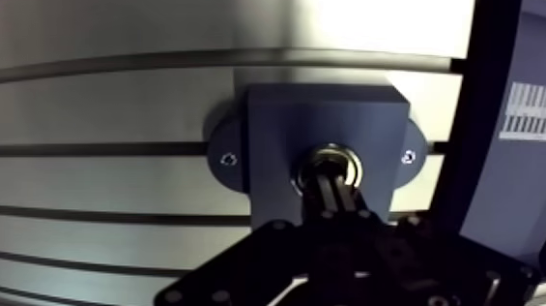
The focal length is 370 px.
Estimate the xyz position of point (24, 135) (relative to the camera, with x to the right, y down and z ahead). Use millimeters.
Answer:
(-150, -11, 188)

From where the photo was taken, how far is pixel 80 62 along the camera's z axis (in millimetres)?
176

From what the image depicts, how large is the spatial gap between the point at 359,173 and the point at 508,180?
0.119 meters

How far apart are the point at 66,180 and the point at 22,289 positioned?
15.3 cm

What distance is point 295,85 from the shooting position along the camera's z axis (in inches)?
6.87

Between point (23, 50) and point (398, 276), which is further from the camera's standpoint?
point (23, 50)

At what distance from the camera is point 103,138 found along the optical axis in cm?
19.2

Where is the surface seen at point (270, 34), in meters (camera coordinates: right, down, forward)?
(-0.001, -0.055, 0.168)

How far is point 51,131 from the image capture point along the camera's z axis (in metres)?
0.188

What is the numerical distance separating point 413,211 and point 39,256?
277mm

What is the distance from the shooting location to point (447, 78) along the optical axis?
7.11 inches

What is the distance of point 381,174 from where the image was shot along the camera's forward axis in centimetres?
17.9

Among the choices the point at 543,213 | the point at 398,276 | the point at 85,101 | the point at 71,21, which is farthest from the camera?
the point at 543,213

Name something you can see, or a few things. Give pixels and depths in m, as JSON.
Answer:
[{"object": "metallic bearing", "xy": [350, 159], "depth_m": 0.172}, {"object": "blue-grey housing", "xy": [271, 133], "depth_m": 0.166}, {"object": "white barcode label", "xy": [531, 111], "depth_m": 0.184}, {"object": "slotted table", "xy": [97, 84], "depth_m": 0.177}]

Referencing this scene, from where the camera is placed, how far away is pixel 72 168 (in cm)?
20.1

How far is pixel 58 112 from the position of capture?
0.183 metres

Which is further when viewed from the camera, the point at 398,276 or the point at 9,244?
the point at 9,244

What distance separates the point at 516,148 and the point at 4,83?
31.2 centimetres
